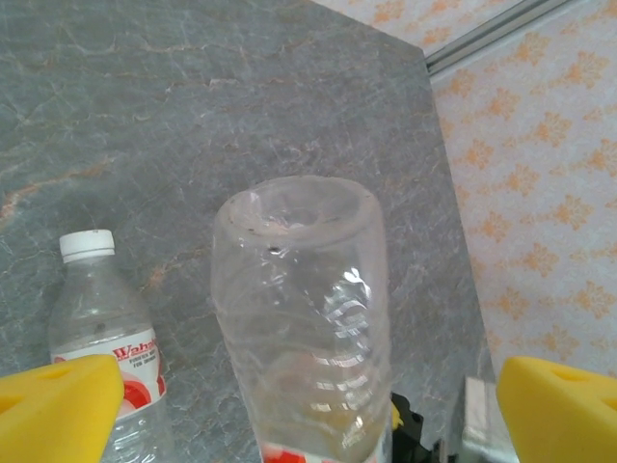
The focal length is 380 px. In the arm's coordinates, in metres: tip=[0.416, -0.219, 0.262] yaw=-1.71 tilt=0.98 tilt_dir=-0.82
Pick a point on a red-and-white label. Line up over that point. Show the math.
Red-and-white label: at (136, 351)
Spot straight below the gripper: (101, 349)
Offset right in the image ≈ 0.021 m
Offset up in the image ≈ -0.003 m
Image right, in the arm's axes = (cos(yaw), sin(yaw)) = (cos(-1.71), sin(-1.71)) = (-0.139, -0.990)
Image up, in the arm's axes = (-sin(yaw), cos(yaw)) = (0.990, -0.139)
Move = offset right × image right + offset up × image up = 0.021 × (-0.139, -0.990) + (-0.003) × (0.990, -0.139) = (-0.006, -0.020) m
New position = tip + move = (0.416, -0.219) + (-0.006, -0.020) = (0.410, -0.239) m
Distance to move = √((-0.006)² + (-0.020)²) = 0.021 m
Already lined up (within 0.02 m)? 0.021 ≥ 0.02, so no
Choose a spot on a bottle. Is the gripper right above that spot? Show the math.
Bottle: at (99, 317)
Spot straight below the gripper: (101, 349)
Offset right in the image ≈ -0.001 m
Offset up in the image ≈ 0.018 m
Image right, in the arm's axes = (cos(yaw), sin(yaw)) = (cos(-1.71), sin(-1.71)) = (-0.139, -0.990)
Image up, in the arm's axes = (-sin(yaw), cos(yaw)) = (0.990, -0.139)
Move = offset right × image right + offset up × image up = -0.001 × (-0.139, -0.990) + 0.018 × (0.990, -0.139) = (0.018, -0.002) m
New position = tip + move = (0.416, -0.219) + (0.018, -0.002) = (0.434, -0.221) m
Distance to move = √(0.018² + (-0.002)²) = 0.018 m
Lined up (within 0.02 m)? 0.018 < 0.02, so yes
